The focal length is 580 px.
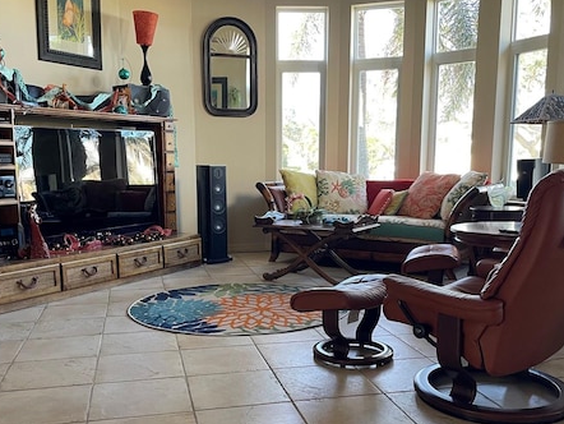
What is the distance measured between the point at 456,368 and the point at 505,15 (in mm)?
4460

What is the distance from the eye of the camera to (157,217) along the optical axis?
5.76 m

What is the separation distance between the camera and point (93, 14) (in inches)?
215

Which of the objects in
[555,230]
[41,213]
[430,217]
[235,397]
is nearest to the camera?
[555,230]

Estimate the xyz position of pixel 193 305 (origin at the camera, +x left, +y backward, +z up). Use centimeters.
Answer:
(65, -422, -69)

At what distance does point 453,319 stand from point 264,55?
4.88 metres

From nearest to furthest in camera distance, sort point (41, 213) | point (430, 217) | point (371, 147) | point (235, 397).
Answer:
point (235, 397) < point (41, 213) < point (430, 217) < point (371, 147)

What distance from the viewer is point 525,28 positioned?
223 inches

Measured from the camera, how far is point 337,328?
3.09m

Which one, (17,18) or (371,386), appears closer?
(371,386)

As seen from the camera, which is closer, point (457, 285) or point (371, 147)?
point (457, 285)

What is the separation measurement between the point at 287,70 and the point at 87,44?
7.52 feet

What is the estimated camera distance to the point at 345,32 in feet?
21.8

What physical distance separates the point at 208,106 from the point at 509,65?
3.14 meters

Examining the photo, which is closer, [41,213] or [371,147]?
[41,213]

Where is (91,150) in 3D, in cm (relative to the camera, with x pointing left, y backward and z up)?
(166, -507, 53)

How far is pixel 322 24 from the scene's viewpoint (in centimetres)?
679

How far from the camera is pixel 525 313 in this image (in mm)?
2221

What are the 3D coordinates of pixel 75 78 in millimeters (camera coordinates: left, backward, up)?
(1860, -5305, 1198)

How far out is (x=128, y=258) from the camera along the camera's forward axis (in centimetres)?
498

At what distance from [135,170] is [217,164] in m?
1.24

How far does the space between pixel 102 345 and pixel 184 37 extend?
152 inches

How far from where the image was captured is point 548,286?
2.20 m
